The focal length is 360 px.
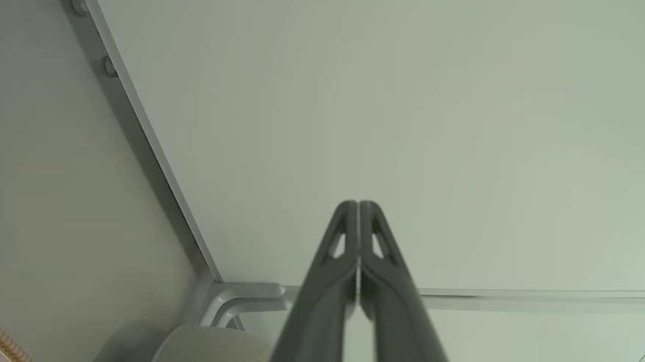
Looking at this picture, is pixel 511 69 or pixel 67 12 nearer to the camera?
pixel 511 69

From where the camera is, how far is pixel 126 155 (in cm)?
73.7

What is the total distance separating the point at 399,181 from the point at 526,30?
318 mm

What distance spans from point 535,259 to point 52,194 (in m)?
0.90

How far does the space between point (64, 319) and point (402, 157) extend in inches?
24.55

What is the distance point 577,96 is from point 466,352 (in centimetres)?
75.2

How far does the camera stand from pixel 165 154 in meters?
0.72

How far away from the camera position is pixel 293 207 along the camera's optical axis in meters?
0.76

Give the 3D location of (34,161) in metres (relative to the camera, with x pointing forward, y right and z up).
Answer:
(0.545, -0.426, 0.029)

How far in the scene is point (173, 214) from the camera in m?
0.89

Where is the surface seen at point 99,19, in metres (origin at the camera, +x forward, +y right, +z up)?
(0.577, -0.348, 0.254)

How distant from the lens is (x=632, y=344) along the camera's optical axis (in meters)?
0.82

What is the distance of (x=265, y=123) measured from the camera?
646 millimetres

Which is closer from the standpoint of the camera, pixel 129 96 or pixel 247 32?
pixel 247 32

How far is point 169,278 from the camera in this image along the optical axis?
86.1 cm

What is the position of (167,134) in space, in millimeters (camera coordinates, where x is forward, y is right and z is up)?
(690, -289, 88)

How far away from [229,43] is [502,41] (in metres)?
0.41

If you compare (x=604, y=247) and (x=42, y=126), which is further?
(x=604, y=247)

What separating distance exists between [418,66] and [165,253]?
2.260 feet

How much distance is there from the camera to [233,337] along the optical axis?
66.0cm

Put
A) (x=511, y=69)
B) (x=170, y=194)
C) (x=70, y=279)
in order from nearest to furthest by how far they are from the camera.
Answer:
(x=511, y=69) → (x=70, y=279) → (x=170, y=194)

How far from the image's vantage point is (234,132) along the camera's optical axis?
2.186 ft

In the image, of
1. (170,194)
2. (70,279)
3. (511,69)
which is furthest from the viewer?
(170,194)
